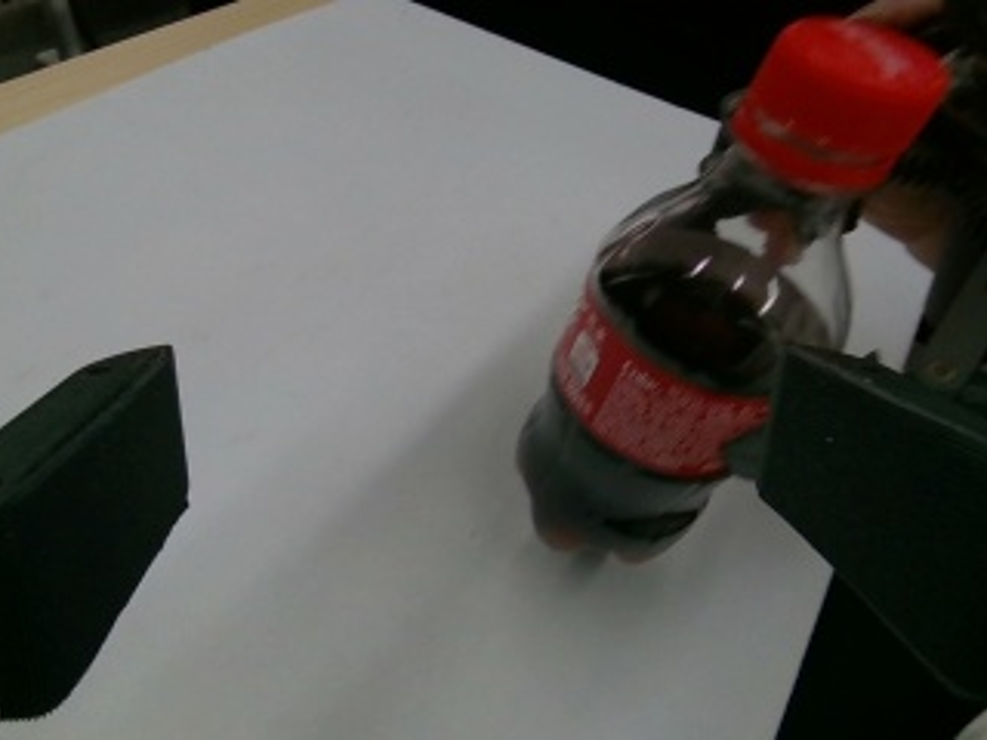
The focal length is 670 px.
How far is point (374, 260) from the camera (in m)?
0.36
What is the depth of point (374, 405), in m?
0.30
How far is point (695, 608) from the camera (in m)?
0.25
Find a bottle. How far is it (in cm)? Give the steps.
Location: (717, 279)
Opposite edges: (535, 515), (925, 50)
Apparent size = sqrt((925 - 535)**2 + (515 - 50)**2) = 607 px
Physical size ~ 14.8 cm
Distance from the camera = focal length * physical size / apparent size = 670 * 14.8 / 607 = 16.3 cm
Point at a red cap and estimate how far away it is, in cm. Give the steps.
Location: (840, 103)
Opposite edges: (766, 61), (908, 142)
Apparent size = sqrt((908 - 766)**2 + (142 - 61)**2) = 163 px
Physical size ~ 2.8 cm
Distance from the camera = focal length * physical size / apparent size = 670 * 2.8 / 163 = 11.5 cm
